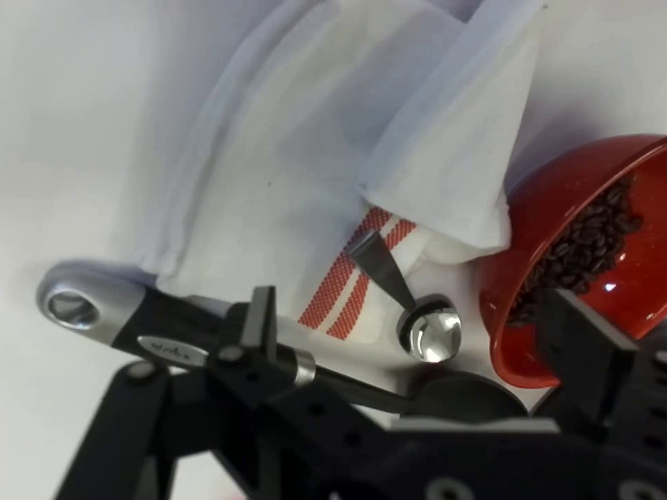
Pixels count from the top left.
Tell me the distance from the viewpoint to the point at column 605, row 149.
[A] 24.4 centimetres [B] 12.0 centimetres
A
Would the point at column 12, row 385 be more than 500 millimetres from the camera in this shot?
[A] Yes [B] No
B
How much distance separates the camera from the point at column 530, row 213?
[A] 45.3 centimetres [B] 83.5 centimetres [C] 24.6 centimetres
C
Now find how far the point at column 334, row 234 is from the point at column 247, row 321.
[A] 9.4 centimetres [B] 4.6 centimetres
A
